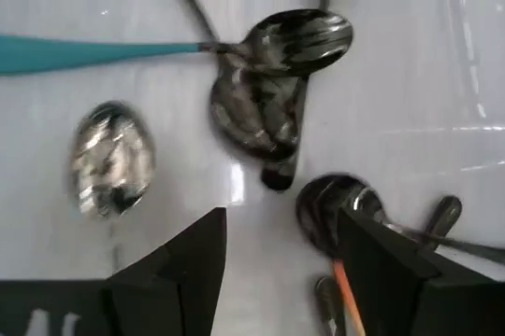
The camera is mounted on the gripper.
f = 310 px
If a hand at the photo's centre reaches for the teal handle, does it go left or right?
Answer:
left
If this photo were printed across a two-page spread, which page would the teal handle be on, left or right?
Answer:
left
